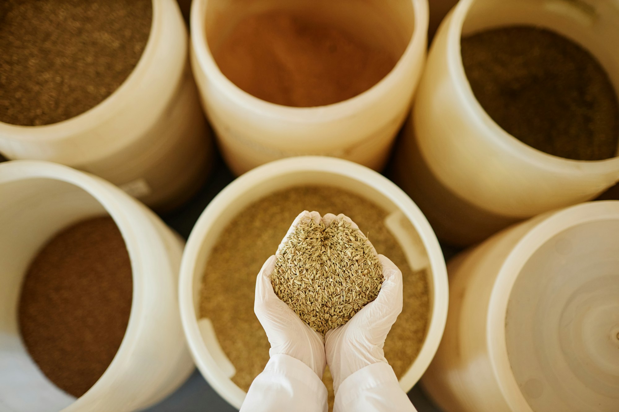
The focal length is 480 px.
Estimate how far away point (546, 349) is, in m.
0.702
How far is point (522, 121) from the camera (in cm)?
84.5
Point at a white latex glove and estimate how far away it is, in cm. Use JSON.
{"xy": [365, 329], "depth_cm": 64.3}
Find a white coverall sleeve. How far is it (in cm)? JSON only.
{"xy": [372, 391], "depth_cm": 61.0}
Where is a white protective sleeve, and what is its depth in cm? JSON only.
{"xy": [286, 388], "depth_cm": 60.9}
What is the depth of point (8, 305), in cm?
86.8
